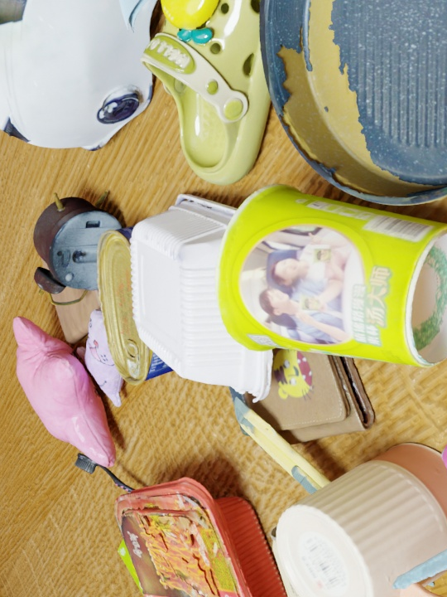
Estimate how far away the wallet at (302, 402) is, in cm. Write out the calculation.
Edge pixels: (245, 402), (371, 402)
True size ≈ 9.5 cm
Size in the image = 371 − 245 = 126 px
Focal length ≈ 760 px
Distance = focal length × true size ÷ size in the image = 760 × 9.5 ÷ 126 = 57.3 cm
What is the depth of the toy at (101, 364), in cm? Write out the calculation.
Edge pixels: (90, 315), (119, 407)
True size ≈ 10.1 cm
Size in the image = √((119 − 90)² + (407 − 315)²) = 96 px
Distance = focal length × true size ÷ size in the image = 760 × 10.1 ÷ 96 = 80.0 cm
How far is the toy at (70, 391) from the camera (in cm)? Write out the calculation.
Edge pixels: (22, 317), (99, 464)
True size ≈ 18.7 cm
Size in the image = √((99 − 22)² + (464 − 317)²) = 166 px
Distance = focal length × true size ÷ size in the image = 760 × 18.7 ÷ 166 = 85.6 cm
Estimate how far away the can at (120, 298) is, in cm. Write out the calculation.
Edge pixels: (104, 233), (146, 380)
True size ≈ 14.2 cm
Size in the image = √((146 − 104)² + (380 − 233)²) = 153 px
Distance = focal length × true size ÷ size in the image = 760 × 14.2 ÷ 153 = 70.5 cm
